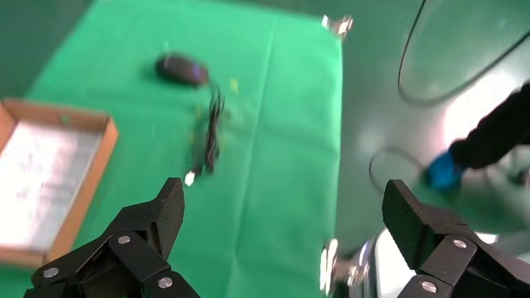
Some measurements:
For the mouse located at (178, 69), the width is 5.1 cm.
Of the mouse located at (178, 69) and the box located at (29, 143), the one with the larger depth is the mouse.
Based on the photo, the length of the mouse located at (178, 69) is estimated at 10.1 cm.
